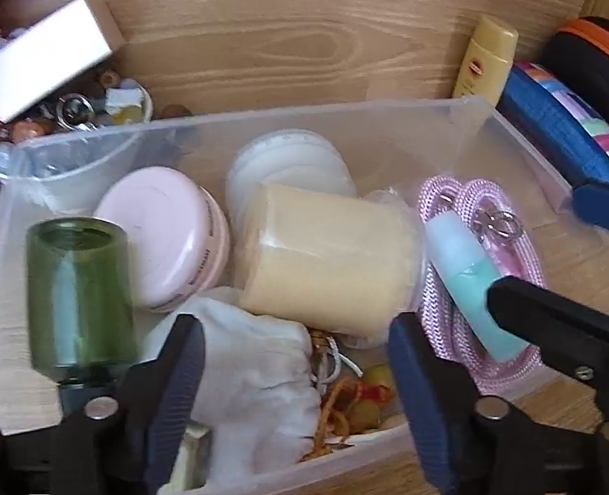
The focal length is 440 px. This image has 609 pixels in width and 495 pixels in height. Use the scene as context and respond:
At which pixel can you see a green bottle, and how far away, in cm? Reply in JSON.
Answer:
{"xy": [79, 302], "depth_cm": 13.6}

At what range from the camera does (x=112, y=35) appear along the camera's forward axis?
0.20m

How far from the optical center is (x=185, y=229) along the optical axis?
16.8 cm

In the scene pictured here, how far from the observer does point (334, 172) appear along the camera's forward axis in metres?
0.20

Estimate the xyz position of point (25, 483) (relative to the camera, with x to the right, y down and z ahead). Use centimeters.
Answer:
(-5.4, 4.8, 6.4)

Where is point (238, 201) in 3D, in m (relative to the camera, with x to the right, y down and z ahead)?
(-0.030, -0.021, 0.198)

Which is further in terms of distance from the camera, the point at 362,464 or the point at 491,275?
the point at 491,275

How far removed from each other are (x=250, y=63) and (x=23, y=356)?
0.25 meters

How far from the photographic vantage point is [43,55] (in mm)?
173

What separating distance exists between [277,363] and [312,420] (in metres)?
0.03

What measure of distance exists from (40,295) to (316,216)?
0.346 ft

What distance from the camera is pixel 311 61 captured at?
12.19 inches

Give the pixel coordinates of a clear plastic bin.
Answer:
(299,118)

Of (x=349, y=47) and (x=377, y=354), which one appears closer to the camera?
(x=377, y=354)

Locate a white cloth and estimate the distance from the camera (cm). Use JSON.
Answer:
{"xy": [257, 380], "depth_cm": 14.2}

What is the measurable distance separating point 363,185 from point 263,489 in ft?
0.65

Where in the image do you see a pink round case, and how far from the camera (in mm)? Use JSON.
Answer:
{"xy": [165, 237], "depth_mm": 168}

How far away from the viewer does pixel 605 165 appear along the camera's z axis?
0.26m

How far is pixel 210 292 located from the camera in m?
0.17

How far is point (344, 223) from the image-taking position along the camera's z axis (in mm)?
167

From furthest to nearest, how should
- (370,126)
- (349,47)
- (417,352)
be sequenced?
(349,47), (370,126), (417,352)
